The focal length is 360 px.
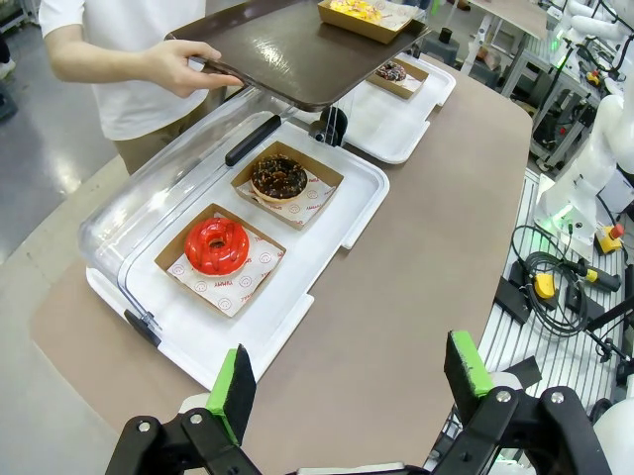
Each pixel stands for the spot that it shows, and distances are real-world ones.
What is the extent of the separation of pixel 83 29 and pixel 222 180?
1.291ft

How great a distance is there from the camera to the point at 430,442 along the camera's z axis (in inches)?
16.58

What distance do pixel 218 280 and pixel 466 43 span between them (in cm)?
353.9

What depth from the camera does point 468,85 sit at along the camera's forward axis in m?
0.908

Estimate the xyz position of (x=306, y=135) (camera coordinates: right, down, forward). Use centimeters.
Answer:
(-1.8, -20.0, 65.3)

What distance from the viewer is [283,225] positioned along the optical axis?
0.560 meters

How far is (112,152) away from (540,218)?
203.0cm

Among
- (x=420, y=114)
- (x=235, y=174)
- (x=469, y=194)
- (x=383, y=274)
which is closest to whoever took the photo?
(x=383, y=274)

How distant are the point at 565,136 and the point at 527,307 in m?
2.027

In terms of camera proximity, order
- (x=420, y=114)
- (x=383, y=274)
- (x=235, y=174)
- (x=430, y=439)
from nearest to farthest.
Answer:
(x=430, y=439), (x=383, y=274), (x=235, y=174), (x=420, y=114)

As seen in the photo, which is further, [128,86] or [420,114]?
[420,114]

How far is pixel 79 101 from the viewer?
195.2 centimetres

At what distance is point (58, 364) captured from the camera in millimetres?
398

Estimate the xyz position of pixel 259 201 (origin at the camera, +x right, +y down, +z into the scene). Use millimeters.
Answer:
(-89, -63, 553)

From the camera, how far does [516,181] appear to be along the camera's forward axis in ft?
2.361

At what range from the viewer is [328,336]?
48.4cm

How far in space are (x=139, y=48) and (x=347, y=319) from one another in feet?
1.952

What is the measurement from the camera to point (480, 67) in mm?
2063

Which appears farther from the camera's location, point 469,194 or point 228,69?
point 469,194

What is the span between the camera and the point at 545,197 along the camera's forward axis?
885 millimetres

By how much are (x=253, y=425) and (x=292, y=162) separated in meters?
0.417

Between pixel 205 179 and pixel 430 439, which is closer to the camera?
pixel 430 439

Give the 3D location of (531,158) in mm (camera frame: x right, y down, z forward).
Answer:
(1585, -612, 2270)
